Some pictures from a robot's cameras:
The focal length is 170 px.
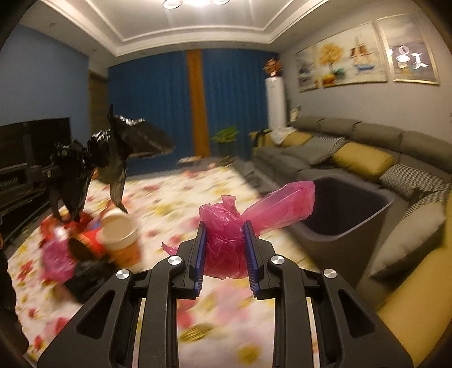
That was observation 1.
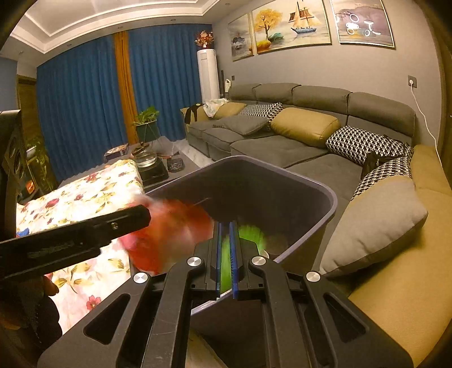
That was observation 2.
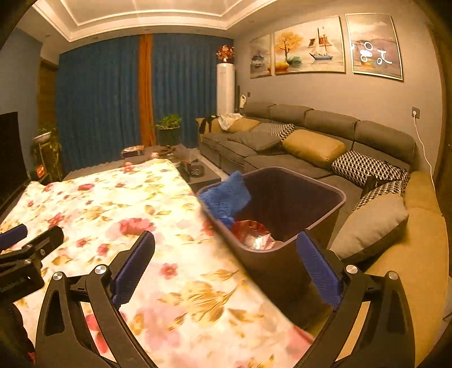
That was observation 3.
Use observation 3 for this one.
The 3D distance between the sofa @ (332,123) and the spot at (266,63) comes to 162 centimeters.
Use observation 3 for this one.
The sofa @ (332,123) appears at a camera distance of 144 centimeters.
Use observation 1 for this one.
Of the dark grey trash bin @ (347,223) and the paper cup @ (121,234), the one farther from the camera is the dark grey trash bin.
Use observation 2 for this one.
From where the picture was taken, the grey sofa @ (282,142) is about 140 centimeters away.
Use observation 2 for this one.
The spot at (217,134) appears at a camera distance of 173 centimeters.
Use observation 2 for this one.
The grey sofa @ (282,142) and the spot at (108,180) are 133 centimeters apart.
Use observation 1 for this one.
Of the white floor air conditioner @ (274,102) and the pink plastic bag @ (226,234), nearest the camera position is the pink plastic bag.
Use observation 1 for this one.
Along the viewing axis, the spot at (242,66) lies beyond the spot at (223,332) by 276 centimeters.
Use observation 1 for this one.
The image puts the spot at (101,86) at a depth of 233 centimeters.
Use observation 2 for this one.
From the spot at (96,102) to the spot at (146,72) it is 105 centimeters.
